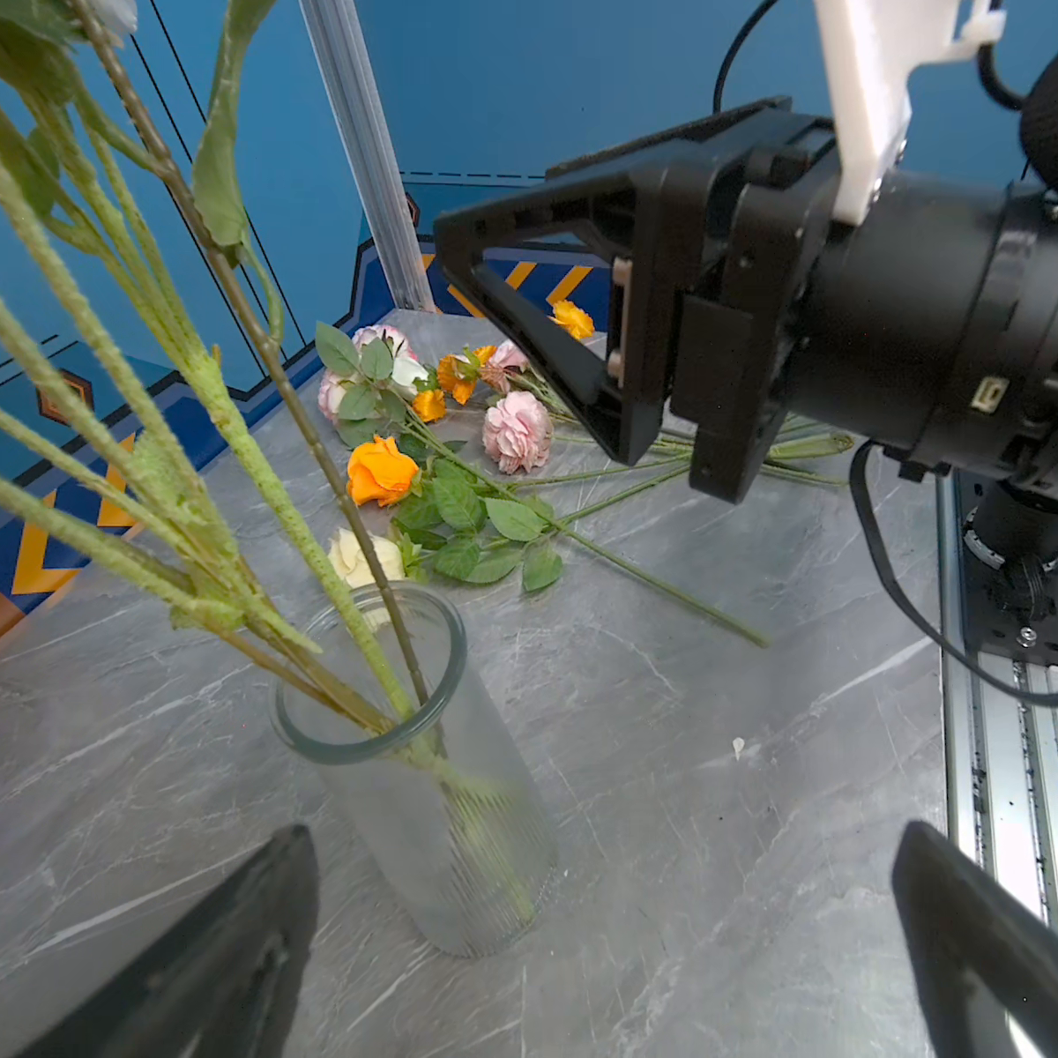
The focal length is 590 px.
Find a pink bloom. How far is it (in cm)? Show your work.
Position in the image: (519, 424)
Edges: (517, 391), (517, 471)
Span in the image = 471 - 391 = 80 px
True span ~ 7.4 cm
Depth = focal length * true span / span in the image = 590 * 7.4 / 80 = 54.6 cm
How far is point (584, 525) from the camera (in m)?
0.53
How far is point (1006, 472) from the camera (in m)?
0.14
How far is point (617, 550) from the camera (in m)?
0.51
